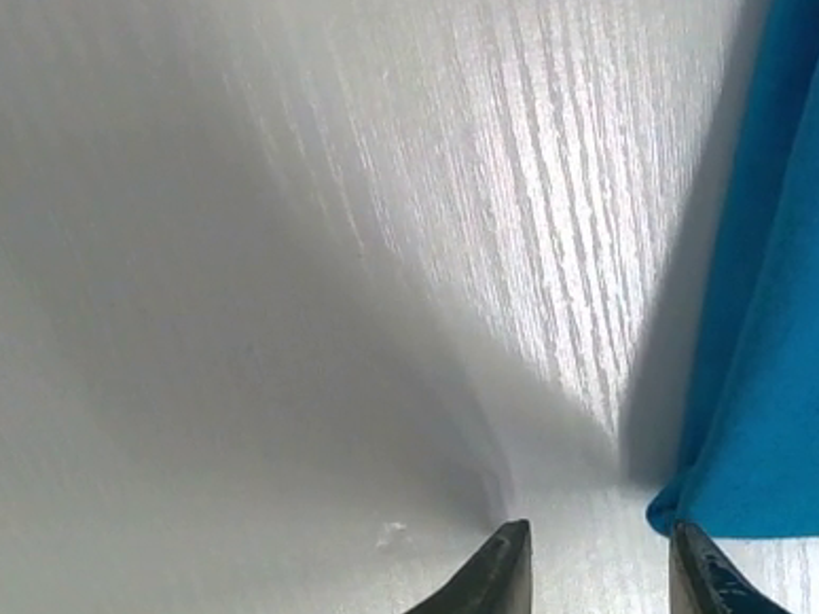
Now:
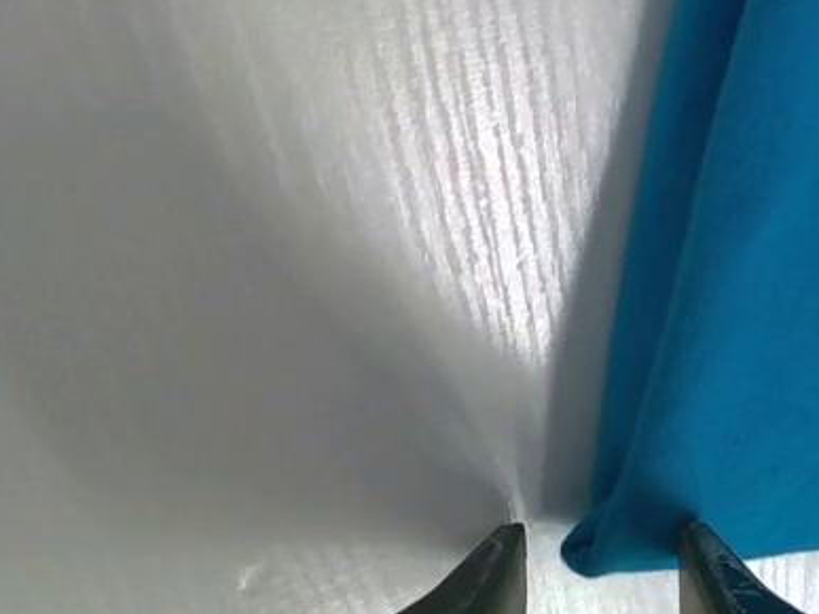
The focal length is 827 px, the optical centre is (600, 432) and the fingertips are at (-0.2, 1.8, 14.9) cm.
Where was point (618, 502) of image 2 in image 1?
[702, 466]
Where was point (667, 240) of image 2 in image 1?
[756, 216]
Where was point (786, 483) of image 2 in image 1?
out of view
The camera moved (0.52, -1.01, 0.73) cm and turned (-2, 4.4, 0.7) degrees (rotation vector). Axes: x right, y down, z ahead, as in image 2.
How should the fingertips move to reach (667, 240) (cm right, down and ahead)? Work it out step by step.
Same point in image 1: (756, 216)
Lens distortion: small
Corrected for the turn = (756, 216) rotated by (2, -4.4, -0.7) degrees = (689, 186)
Parallax in y = 186 - 240 = -54 px
Pixels from centre = 186 - 432 = -246 px
Depth = (focal length · move down - pixels from centre · move ahead) / parallax = (827 · (-1.01) - (-246) · 0.73) / (-54) = (-835.27 - (-179.58)) / (-54) = -655.69 / (-54) = 12.1 cm
Right of the camera = (x - centre x) · depth / focal length = (667 - 600) · 12.1 / 827 = 1.0 cm
Down from the camera = (y - centre y) · depth / focal length = (240 - 432) · 12.1 / 827 = -2.8 cm
From the fingertips = (right, down, depth) - fingertips = (1.0, -2.8, 12.1) - (-0.2, 1.8, 14.9) = (1.2, -4.6, -2.8) cm
Between the fingers? no
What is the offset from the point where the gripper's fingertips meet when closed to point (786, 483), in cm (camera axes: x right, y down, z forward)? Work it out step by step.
Same point in image 1: out of view, so can't triangulate
Depth ≈ 16.0 cm
Right of the camera = (x - centre x) · depth / focal length = (786 - 600) · 16.0 / 827 = 3.6 cm
Down from the camera = (y - centre y) · depth / focal length = (483 - 432) · 16.0 / 827 = 1.0 cm
From the fingertips = (right, down, depth) - fingertips = (3.6, 1.0, 16.0) - (-0.2, 1.8, 14.9) = (3.8, -0.8, 1.1) cm
Between the fingers? maybe
